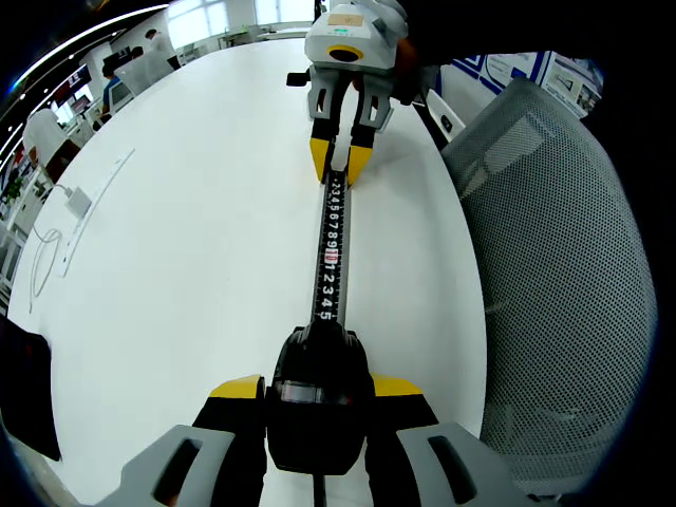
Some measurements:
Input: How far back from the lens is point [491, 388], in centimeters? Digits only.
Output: 16.0
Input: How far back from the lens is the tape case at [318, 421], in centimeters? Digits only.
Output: 7.1
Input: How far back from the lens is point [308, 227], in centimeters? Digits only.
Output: 20.8
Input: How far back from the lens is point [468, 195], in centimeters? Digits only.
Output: 25.3
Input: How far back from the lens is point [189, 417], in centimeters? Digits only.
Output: 13.0
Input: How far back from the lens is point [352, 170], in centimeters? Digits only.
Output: 21.1
